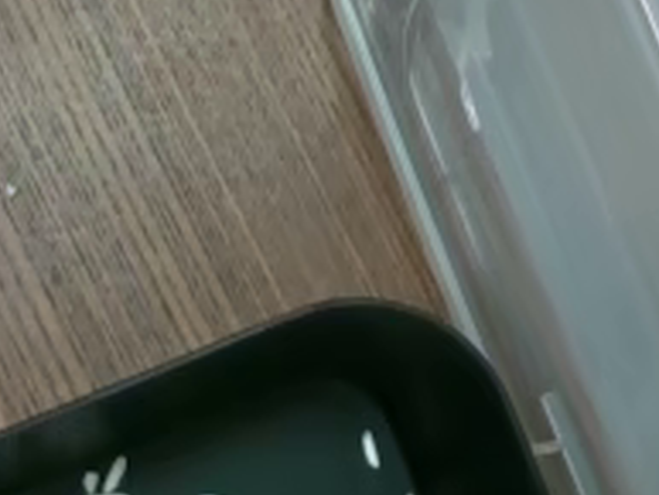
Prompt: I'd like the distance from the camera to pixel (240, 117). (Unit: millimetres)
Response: Close to 224 millimetres.

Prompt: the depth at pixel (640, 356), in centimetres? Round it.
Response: 21 centimetres.

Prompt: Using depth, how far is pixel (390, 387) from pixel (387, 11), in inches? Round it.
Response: I get 3 inches.

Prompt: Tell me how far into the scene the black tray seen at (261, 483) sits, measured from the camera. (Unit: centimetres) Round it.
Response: Depth: 21 centimetres.

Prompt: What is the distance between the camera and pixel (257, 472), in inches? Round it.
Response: The camera is 8 inches from pixel (257, 472).

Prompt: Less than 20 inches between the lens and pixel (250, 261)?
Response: Yep.

